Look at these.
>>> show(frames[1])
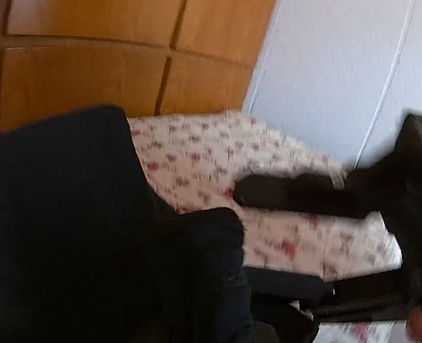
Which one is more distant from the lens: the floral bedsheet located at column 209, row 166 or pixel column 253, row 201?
The floral bedsheet located at column 209, row 166.

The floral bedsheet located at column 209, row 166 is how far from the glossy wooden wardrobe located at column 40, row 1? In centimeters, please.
37 cm.

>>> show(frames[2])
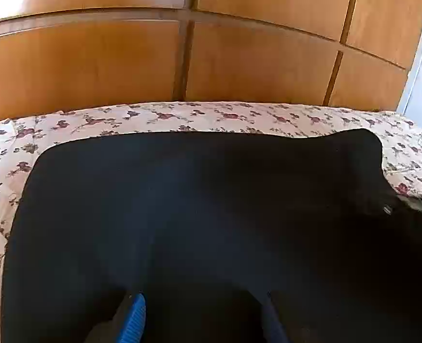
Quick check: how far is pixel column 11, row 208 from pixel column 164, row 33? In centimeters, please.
36 cm.

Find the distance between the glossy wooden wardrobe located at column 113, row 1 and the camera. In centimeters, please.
38 cm.

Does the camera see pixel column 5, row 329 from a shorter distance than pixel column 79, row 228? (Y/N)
Y.

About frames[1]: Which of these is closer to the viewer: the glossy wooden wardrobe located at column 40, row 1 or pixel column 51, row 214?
Pixel column 51, row 214.

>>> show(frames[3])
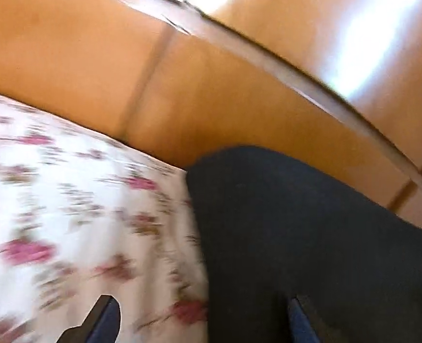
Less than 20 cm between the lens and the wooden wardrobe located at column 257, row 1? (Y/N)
N.

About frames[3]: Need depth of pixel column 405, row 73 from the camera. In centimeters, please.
30 cm.

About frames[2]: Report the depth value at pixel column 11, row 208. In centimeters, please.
22 cm.

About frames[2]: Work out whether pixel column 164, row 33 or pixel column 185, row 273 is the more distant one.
Pixel column 164, row 33.

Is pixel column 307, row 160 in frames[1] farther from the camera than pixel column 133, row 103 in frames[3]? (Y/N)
Y.

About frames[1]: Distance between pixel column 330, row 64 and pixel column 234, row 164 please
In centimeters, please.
51 cm.

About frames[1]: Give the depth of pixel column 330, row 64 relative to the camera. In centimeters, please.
76 cm.

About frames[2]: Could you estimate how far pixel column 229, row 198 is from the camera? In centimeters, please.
18 cm.

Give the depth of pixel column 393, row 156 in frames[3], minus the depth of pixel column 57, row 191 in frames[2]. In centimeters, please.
19 cm.

